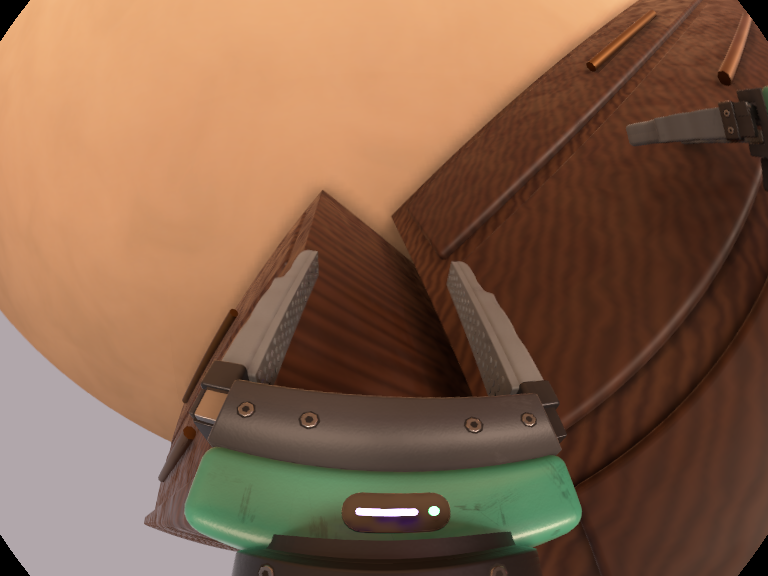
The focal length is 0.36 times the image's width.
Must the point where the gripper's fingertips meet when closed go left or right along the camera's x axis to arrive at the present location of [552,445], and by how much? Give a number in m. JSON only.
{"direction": "right", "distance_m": 0.039}

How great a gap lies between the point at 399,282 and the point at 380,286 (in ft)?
0.292

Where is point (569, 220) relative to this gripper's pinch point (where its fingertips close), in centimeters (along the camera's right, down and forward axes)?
(17.7, -5.2, 4.8)

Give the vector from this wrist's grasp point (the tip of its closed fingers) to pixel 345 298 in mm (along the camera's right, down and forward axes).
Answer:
(-41, 24, 125)

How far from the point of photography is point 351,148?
51.1 cm

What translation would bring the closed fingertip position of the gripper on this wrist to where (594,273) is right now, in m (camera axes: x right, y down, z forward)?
(0.166, 0.001, 0.005)

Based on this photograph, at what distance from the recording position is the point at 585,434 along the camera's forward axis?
0.426 ft

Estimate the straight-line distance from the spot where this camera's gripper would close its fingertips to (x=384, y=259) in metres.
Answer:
0.346

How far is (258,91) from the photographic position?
0.410 meters

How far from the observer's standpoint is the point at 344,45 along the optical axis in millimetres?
385

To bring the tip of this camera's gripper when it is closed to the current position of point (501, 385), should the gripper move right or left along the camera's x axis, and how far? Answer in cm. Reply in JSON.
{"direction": "right", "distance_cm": 4.1}

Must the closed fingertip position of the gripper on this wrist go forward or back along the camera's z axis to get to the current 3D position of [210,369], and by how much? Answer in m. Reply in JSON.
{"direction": "back", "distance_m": 0.098}

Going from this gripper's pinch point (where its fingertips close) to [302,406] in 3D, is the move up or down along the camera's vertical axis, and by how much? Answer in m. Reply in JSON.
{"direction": "down", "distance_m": 0.039}

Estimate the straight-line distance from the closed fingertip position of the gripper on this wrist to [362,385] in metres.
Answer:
0.101

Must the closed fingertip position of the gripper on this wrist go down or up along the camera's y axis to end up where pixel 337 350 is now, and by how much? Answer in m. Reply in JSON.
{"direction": "down", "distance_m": 0.063}

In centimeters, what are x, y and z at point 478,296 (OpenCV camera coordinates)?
(4.6, 0.4, 12.8)

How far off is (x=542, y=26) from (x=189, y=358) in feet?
4.657

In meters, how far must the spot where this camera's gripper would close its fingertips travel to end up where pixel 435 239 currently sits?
0.232

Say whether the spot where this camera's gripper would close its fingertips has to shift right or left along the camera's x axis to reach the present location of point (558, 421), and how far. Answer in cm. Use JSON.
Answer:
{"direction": "right", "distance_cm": 5.3}

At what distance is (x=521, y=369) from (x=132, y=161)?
2.627ft
